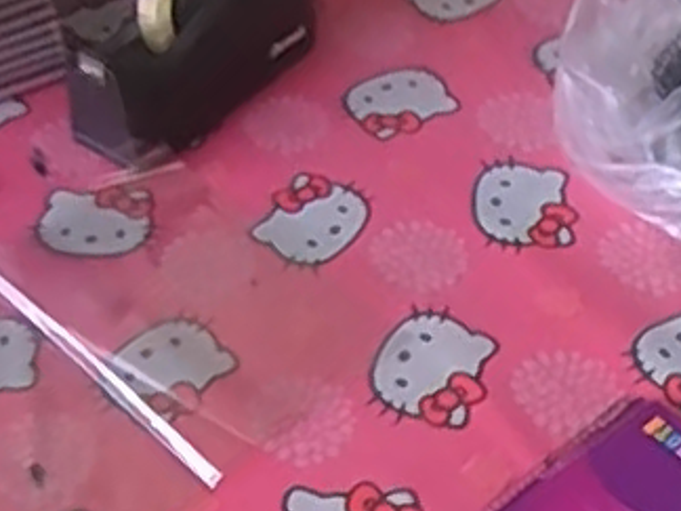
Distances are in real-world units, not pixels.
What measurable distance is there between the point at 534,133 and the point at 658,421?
291mm

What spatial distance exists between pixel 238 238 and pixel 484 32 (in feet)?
1.022

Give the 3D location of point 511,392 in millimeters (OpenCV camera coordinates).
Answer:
(105, 84, 723)

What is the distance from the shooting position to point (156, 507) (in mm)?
676

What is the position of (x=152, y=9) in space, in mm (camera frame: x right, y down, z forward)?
(-137, -179, 883)

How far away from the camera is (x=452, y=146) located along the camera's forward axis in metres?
0.900

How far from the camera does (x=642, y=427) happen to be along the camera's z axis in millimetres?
672

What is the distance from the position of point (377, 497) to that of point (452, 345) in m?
0.122

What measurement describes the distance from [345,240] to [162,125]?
16.6 centimetres

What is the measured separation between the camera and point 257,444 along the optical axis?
705 mm

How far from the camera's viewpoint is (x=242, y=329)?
778 millimetres

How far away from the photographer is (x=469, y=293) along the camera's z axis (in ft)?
2.582

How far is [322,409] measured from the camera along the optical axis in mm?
723

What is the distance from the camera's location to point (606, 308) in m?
0.769

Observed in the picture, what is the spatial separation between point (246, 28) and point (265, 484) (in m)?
0.378

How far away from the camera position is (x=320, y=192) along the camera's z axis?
0.864 m

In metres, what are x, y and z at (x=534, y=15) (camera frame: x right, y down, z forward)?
(0.162, -0.198, 1.001)
